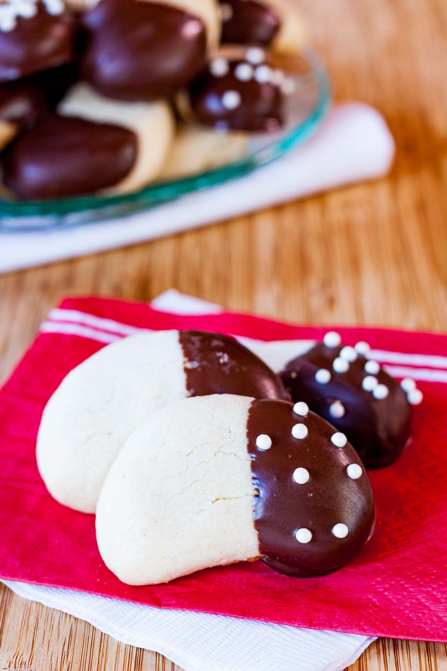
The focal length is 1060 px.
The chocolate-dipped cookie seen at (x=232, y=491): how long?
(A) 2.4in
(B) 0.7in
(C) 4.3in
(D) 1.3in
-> (A)
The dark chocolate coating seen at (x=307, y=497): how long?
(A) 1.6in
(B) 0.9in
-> (A)
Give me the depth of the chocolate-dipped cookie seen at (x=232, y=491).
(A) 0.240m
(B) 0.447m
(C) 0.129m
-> (A)
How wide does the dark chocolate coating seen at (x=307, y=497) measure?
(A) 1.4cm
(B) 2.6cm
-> (B)
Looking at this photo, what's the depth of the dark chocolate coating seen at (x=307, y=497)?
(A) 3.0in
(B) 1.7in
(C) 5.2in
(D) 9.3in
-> (D)
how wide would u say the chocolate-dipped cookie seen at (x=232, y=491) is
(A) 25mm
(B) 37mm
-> (B)
